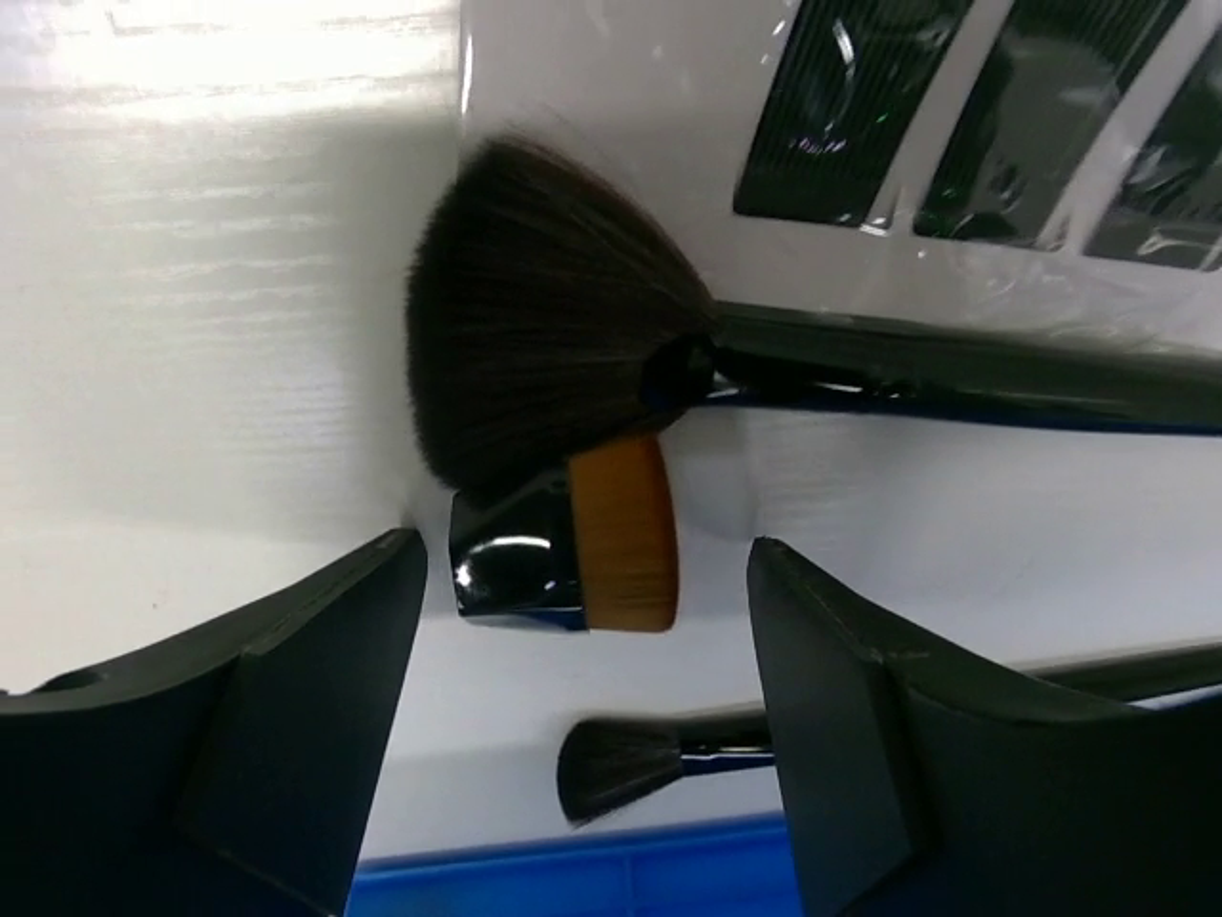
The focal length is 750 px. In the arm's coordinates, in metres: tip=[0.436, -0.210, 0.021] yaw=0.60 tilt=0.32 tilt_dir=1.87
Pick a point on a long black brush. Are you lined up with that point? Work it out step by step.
Long black brush: at (566, 333)
Spot straight below the gripper: (580, 549)
Error right in the image ≈ -0.001 m
Error up in the image ≈ 0.052 m
Image right, in the arm's axes = (cos(yaw), sin(yaw)) = (cos(0.60), sin(0.60)) = (0.825, 0.565)
Image up, in the arm's axes = (-sin(yaw), cos(yaw)) = (-0.565, 0.825)
Move = error right × image right + error up × image up = -0.001 × (0.825, 0.565) + 0.052 × (-0.565, 0.825) = (-0.030, 0.042) m
New position = tip + move = (0.436, -0.210) + (-0.030, 0.042) = (0.406, -0.168) m
Length of the move = √((-0.030)² + 0.042²) = 0.052 m
Lined up (within 0.02 m)? 0.052 ≥ 0.02, so no
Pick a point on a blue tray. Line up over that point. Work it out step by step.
Blue tray: at (732, 868)
Spot straight below the gripper: (580, 549)
Error right in the image ≈ 0.042 m
Error up in the image ≈ -0.118 m
Image right, in the arm's axes = (cos(yaw), sin(yaw)) = (cos(0.60), sin(0.60)) = (0.825, 0.565)
Image up, in the arm's axes = (-sin(yaw), cos(yaw)) = (-0.565, 0.825)
Move = error right × image right + error up × image up = 0.042 × (0.825, 0.565) + (-0.118) × (-0.565, 0.825) = (0.101, -0.074) m
New position = tip + move = (0.436, -0.210) + (0.101, -0.074) = (0.537, -0.284) m
Length of the move = √(0.101² + (-0.074)²) = 0.125 m
Lined up to begin with (within 0.02 m)? 0.125 ≥ 0.02, so no
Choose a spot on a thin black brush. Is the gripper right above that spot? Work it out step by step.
Thin black brush: at (617, 759)
Spot straight below the gripper: (580, 549)
Error right in the image ≈ 0.008 m
Error up in the image ≈ -0.066 m
Image right, in the arm's axes = (cos(yaw), sin(yaw)) = (cos(0.60), sin(0.60)) = (0.825, 0.565)
Image up, in the arm's axes = (-sin(yaw), cos(yaw)) = (-0.565, 0.825)
Move = error right × image right + error up × image up = 0.008 × (0.825, 0.565) + (-0.066) × (-0.565, 0.825) = (0.044, -0.050) m
New position = tip + move = (0.436, -0.210) + (0.044, -0.050) = (0.480, -0.260) m
Length of the move = √(0.044² + (-0.050)²) = 0.067 m
Lined up (within 0.02 m)? 0.067 ≥ 0.02, so no
